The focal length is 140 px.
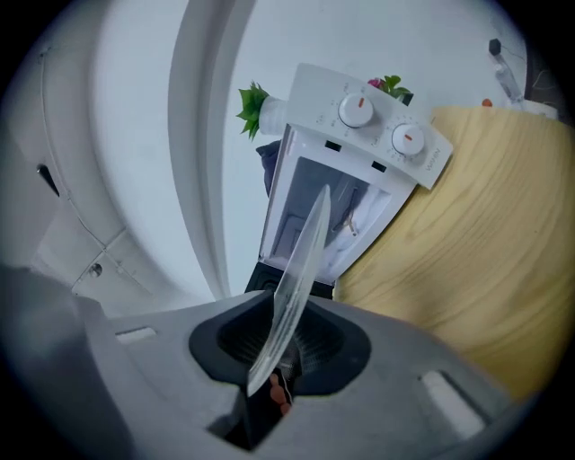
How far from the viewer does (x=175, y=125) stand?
0.36 m

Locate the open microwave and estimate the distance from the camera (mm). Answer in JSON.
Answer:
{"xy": [359, 134], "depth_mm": 138}

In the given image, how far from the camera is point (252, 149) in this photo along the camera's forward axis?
493 millimetres

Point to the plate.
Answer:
(303, 260)

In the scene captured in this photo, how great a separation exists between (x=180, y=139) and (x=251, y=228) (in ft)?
1.84

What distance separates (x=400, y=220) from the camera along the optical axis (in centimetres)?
22.3

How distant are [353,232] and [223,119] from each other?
624 mm

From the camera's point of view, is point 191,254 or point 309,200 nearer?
point 309,200

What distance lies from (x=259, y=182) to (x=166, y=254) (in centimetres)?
128.6

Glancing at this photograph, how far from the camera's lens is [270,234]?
316mm

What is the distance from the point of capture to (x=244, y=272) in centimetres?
112.6

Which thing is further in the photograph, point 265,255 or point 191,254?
point 191,254

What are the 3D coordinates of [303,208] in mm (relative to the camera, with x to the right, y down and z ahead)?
(69, -76, 550)

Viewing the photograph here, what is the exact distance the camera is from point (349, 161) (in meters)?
0.19

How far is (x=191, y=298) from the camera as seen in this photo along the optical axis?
2.32 m

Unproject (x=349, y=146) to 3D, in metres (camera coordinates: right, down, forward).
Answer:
(0.092, -0.117, 0.170)

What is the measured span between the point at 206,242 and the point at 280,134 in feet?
3.07

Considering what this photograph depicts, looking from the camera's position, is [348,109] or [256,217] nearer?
[348,109]

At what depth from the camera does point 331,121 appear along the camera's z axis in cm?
13.7
